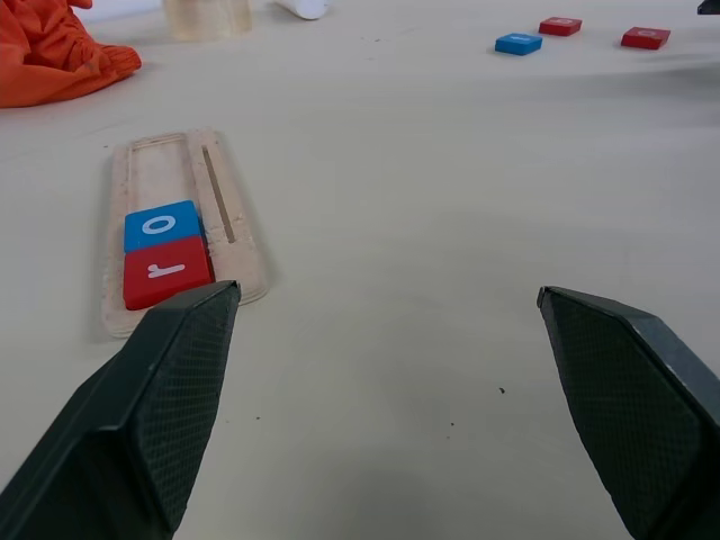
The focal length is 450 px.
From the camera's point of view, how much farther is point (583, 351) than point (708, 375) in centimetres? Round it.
2 centimetres
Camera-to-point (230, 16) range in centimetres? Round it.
48 centimetres
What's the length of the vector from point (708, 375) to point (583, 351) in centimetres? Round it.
2 centimetres
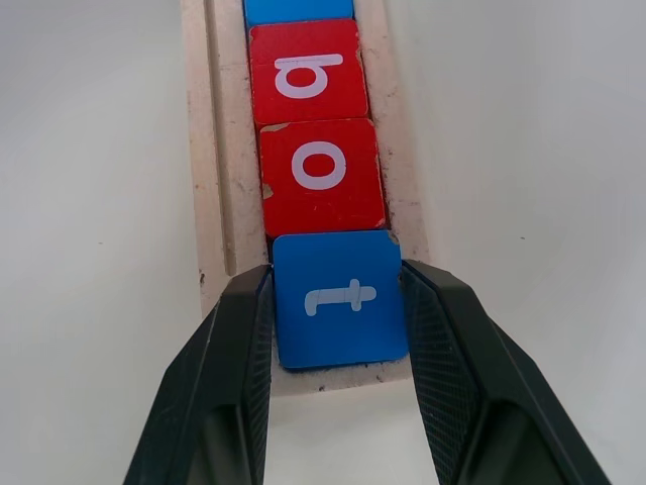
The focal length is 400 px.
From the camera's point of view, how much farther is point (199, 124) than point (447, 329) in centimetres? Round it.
4 centimetres
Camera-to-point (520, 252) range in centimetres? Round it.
12 centimetres
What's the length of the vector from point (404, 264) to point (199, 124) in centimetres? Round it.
7 centimetres
